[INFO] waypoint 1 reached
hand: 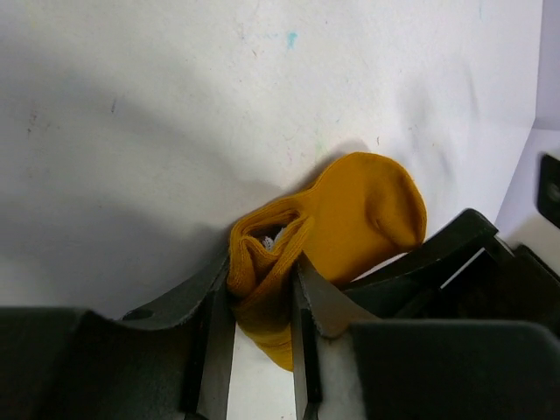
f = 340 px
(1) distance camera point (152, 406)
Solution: It's roughly 0.054 m from the lens.
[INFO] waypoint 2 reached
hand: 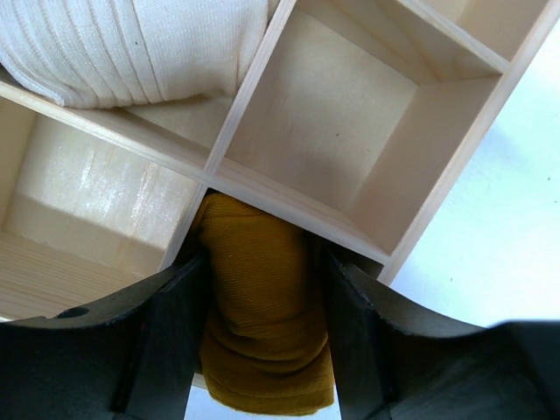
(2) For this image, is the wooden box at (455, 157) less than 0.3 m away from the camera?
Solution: Yes.
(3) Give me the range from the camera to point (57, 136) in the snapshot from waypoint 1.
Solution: Point (57, 136) in the snapshot from waypoint 1 sits about 0.091 m away.
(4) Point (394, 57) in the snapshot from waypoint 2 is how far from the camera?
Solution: 0.145 m.
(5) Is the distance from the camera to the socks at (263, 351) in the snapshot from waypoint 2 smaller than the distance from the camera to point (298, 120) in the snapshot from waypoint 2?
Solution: Yes.
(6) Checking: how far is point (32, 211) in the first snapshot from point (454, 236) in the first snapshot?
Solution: It's about 0.194 m.
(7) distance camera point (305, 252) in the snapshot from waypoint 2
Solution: Point (305, 252) in the snapshot from waypoint 2 sits about 0.130 m away.
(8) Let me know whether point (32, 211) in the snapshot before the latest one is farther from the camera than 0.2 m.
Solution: No.
